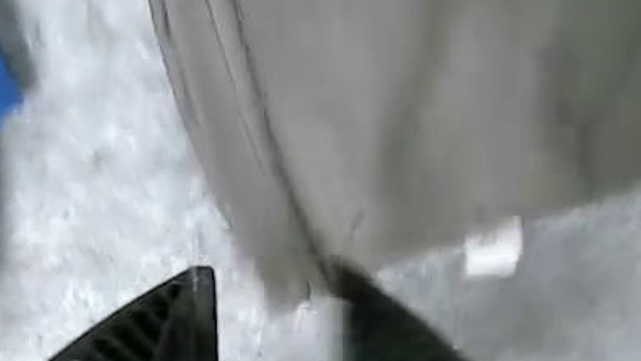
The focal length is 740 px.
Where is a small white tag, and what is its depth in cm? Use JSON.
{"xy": [495, 250], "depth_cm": 23.3}
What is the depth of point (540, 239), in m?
0.232
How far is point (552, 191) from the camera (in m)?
0.220
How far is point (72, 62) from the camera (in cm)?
21.4
